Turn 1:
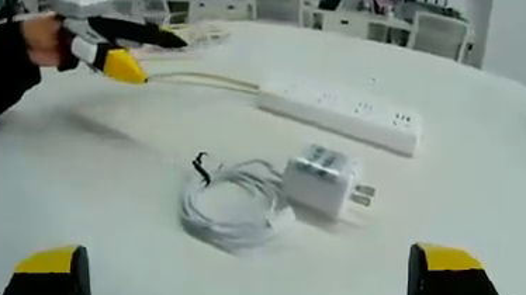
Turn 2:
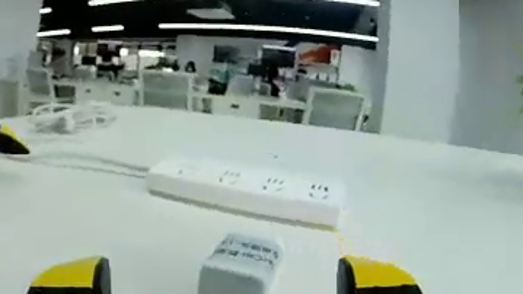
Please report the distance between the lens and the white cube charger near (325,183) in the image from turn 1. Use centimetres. 19.6
